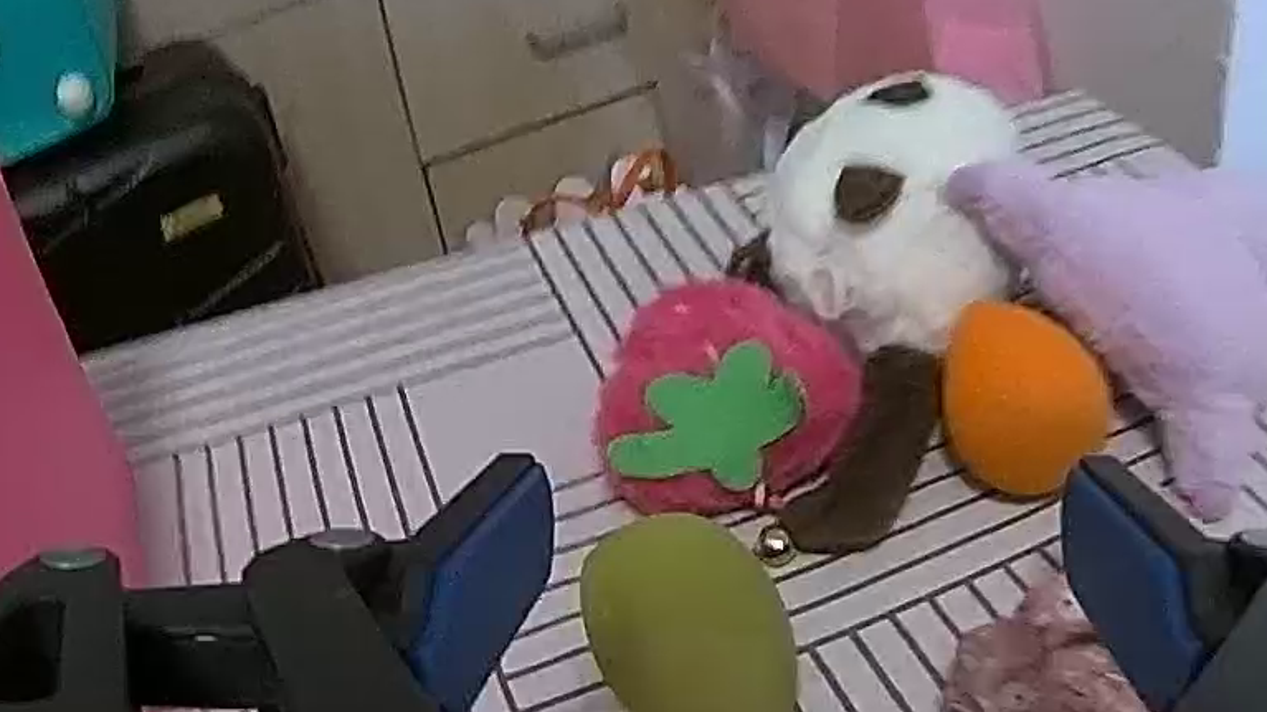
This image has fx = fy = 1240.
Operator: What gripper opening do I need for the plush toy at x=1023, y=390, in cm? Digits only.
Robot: 4.1
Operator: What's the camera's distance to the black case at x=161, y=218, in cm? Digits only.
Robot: 77.3
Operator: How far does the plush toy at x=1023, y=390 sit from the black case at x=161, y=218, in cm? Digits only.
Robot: 69.4
